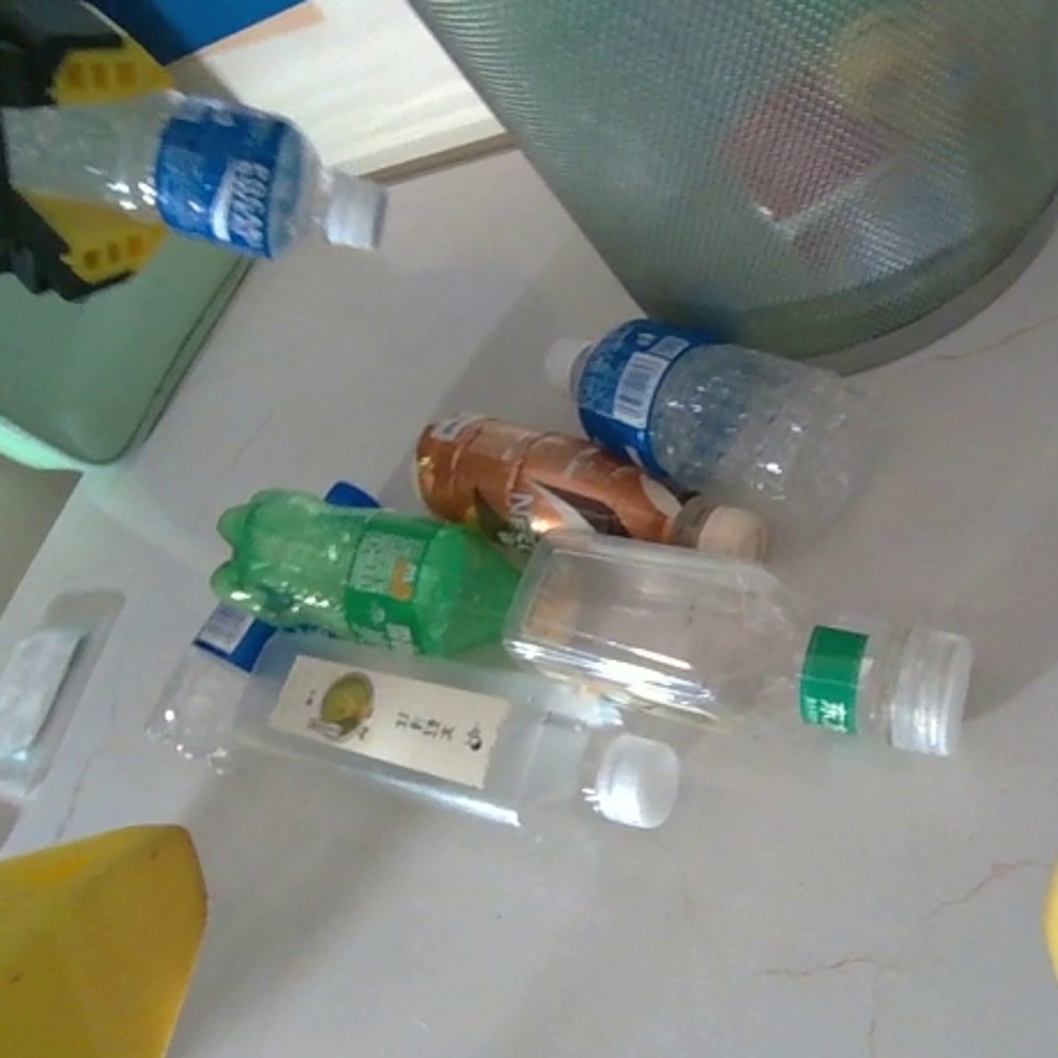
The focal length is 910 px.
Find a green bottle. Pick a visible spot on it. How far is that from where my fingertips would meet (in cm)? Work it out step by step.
Where the fingertips would meet: at (624, 875), depth ~ 9.4 cm
Green bottle: at (373, 576), depth ~ 37.5 cm
Ahead = object depth - fingertip depth = 37.5 - 9.4 = 28.1 cm
Right of the fingertips ~ -10.0 cm
Down from the fingertips ~ -2.4 cm
Straight-line distance = sqrt(ahead**2 + right**2 + down**2) = sqrt(28.1**2 + (-10.0)**2 + (-2.4)**2) = 29.9 cm
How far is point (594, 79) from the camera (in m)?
0.290
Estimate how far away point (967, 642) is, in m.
0.291
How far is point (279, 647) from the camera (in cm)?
41.0
